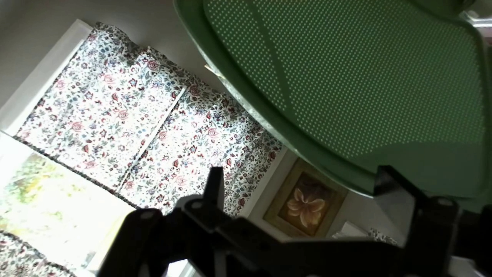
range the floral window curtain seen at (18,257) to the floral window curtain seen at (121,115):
77.1 centimetres
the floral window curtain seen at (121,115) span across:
70.8 centimetres
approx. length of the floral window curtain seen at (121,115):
111.7 centimetres
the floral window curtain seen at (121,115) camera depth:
140.8 centimetres
